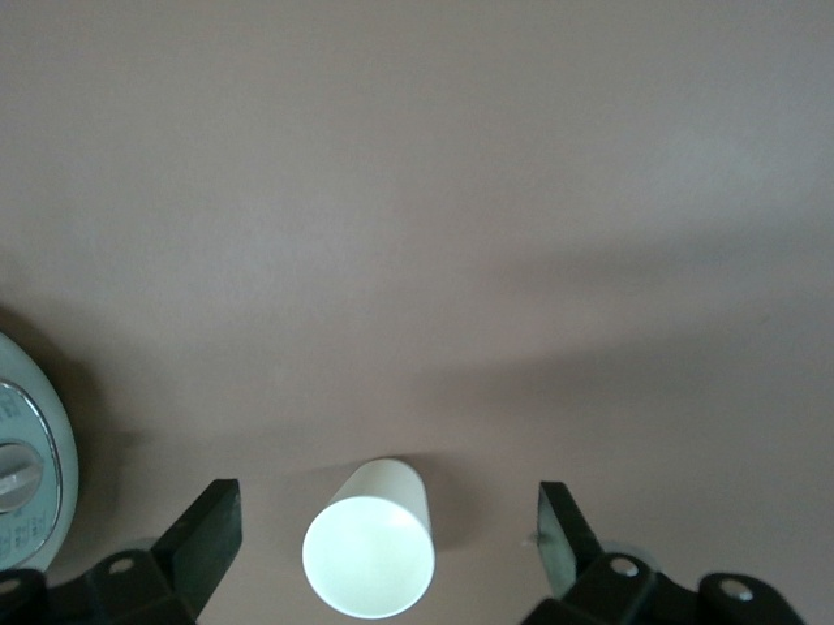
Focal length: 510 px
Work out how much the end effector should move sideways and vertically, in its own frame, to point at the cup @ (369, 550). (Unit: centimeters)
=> 1.9 centimeters to the left; 8.1 centimeters down
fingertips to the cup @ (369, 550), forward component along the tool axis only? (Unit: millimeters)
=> 116 millimeters
